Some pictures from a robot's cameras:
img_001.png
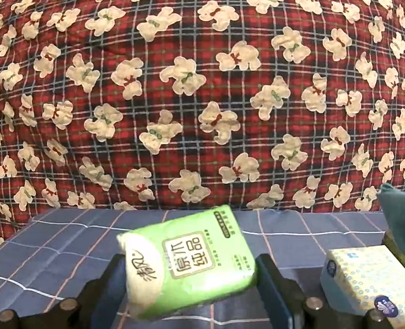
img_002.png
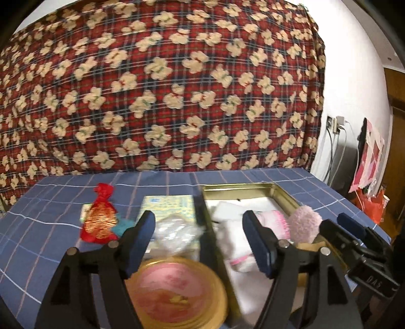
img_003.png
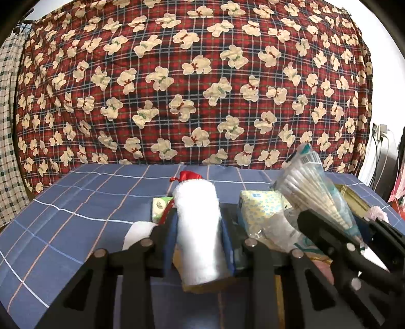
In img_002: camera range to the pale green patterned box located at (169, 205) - 256mm
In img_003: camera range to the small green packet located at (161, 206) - 238mm
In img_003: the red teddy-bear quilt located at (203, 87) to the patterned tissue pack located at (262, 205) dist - 325mm
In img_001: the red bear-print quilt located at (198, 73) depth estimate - 377mm
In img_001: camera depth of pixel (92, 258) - 278mm
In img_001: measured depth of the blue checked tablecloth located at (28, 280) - 205mm
